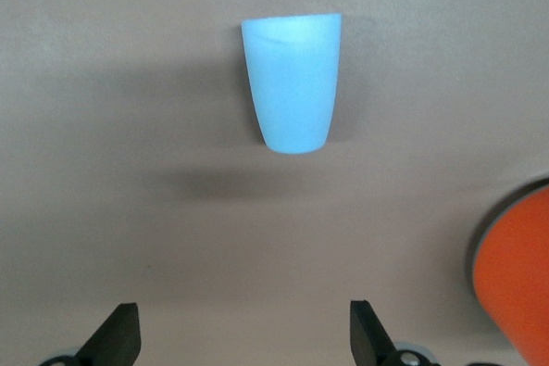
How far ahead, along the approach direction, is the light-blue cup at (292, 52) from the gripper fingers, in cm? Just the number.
10.5
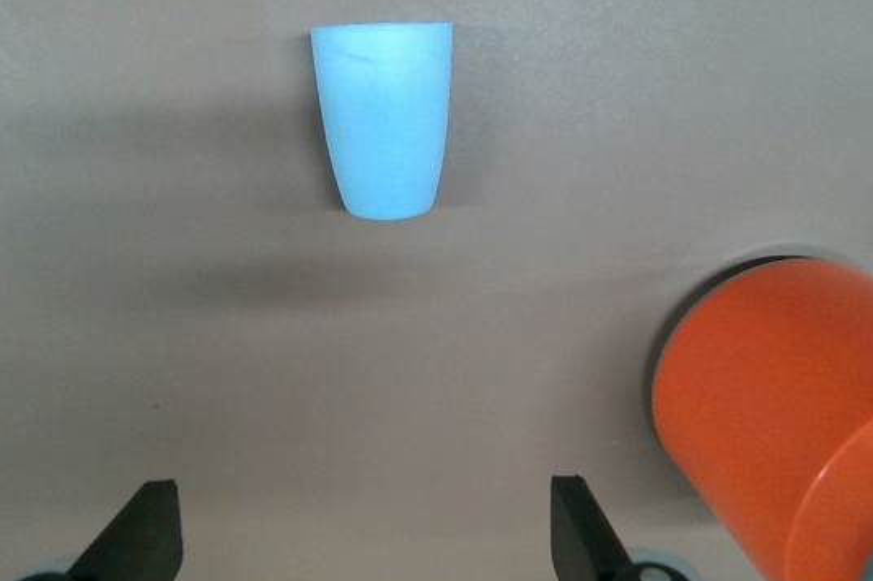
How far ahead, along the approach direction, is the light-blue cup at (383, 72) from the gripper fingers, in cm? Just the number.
17.0
